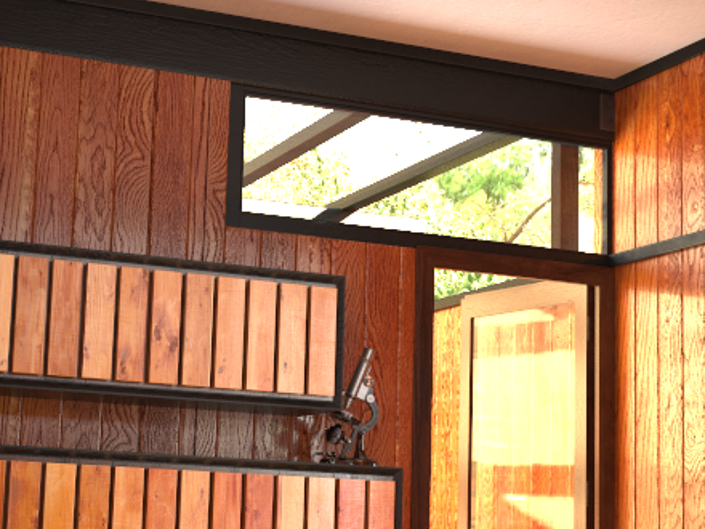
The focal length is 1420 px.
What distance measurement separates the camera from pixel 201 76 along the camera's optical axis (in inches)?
171

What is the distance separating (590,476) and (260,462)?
54.5 inches

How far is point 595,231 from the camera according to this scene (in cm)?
492

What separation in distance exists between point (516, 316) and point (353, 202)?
964 mm

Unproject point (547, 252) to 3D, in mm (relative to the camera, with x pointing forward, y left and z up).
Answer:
(4810, -639, 37)

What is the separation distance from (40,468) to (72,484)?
0.10 metres

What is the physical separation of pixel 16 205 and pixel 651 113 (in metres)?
2.11

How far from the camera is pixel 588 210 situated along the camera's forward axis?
4.93 meters

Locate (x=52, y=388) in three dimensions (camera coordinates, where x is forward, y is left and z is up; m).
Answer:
(3.70, 0.79, -0.33)

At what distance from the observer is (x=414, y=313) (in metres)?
4.55

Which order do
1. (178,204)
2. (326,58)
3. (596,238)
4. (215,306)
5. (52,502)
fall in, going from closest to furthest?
1. (52,502)
2. (215,306)
3. (178,204)
4. (326,58)
5. (596,238)

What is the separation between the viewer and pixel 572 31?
4535 mm

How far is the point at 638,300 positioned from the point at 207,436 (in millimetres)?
1527

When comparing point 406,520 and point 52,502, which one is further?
point 406,520

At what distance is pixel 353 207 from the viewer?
4.54 m

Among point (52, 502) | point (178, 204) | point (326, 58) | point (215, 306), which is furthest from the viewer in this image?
point (326, 58)

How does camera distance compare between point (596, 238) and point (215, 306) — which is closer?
point (215, 306)

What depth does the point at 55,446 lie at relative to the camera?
13.0 feet

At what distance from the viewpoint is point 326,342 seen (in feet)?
13.3

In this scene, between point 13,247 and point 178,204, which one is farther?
point 178,204

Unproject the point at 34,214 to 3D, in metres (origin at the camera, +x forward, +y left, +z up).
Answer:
(4.05, 0.92, 0.15)

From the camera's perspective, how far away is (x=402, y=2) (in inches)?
169

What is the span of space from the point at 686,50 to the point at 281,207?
4.53ft
